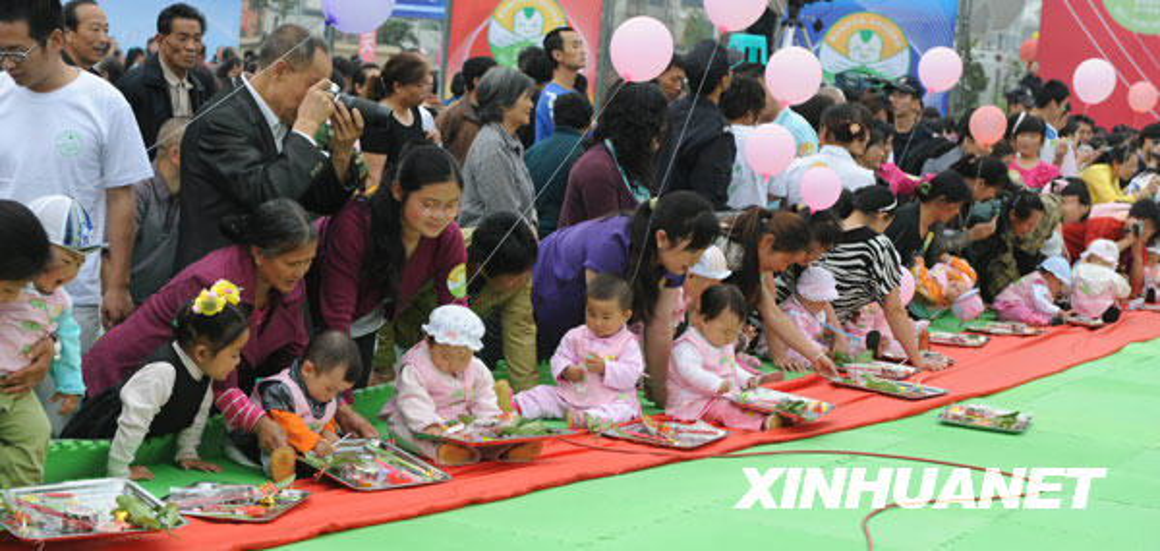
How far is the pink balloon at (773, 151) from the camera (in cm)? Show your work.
Edges: (767, 123), (767, 178)
Actual size ≈ 25.3 cm
Size in the image = 178 − 123 = 55 px
Focal length ≈ 1230 px
Distance = focal length × actual size ÷ size in the image = 1230 × 25.3 ÷ 55 = 565.8 cm
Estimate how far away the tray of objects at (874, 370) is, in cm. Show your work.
Edges: (842, 364), (916, 373)
Actual size ≈ 35.0 cm
Size in the image = √((916 − 842)² + (373 − 364)²) = 75 px
Distance = focal length × actual size ÷ size in the image = 1230 × 35.0 ÷ 75 = 574.0 cm
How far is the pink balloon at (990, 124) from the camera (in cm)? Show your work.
Edges: (985, 105), (985, 148)
Actual size ≈ 27.7 cm
Size in the image = 148 − 105 = 43 px
Distance = focal length × actual size ÷ size in the image = 1230 × 27.7 ÷ 43 = 792.3 cm
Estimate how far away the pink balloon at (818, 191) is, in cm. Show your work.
Edges: (820, 165), (820, 210)
Actual size ≈ 21.5 cm
Size in the image = 210 − 165 = 45 px
Distance = focal length × actual size ÷ size in the image = 1230 × 21.5 ÷ 45 = 587.7 cm
